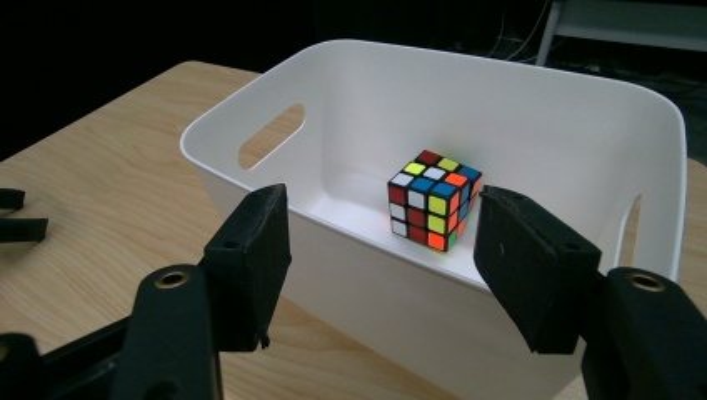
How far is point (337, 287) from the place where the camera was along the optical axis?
0.687 ft

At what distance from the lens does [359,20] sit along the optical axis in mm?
1614

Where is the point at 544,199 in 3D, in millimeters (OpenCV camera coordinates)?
(153, 0, 288)

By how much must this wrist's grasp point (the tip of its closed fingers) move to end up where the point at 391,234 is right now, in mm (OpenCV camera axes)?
(27, 26, 227)

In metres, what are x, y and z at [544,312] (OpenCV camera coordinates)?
(0.039, 0.023, 0.073)

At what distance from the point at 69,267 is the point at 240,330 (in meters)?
0.383

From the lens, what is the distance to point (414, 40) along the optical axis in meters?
1.964

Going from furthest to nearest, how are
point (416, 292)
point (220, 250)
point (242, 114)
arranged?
point (242, 114) → point (416, 292) → point (220, 250)

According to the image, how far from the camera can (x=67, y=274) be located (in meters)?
0.349

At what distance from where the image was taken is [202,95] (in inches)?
23.05

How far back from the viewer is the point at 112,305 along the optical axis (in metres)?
0.318

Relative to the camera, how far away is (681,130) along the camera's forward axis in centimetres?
18.7

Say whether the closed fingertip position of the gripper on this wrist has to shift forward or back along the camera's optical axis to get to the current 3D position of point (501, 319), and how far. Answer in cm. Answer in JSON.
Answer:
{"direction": "forward", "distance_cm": 2.0}

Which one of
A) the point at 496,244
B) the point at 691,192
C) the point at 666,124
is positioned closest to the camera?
the point at 496,244

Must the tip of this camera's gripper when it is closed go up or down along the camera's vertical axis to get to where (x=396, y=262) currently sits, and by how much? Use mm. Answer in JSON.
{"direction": "down", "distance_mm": 20}

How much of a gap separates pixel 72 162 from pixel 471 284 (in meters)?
0.562

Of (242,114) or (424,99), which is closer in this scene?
(242,114)

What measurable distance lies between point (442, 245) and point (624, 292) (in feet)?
0.813

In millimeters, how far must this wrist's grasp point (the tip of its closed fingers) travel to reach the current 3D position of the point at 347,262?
70

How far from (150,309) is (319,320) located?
24.3 cm

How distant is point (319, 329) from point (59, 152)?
1.582 ft

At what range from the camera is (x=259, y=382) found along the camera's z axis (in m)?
0.260

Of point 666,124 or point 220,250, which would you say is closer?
point 220,250

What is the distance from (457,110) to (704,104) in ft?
6.121

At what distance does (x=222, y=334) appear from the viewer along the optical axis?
75 mm

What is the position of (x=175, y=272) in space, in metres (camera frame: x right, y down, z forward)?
(-0.033, 0.014, 0.068)

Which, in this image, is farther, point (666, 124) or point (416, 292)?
point (666, 124)
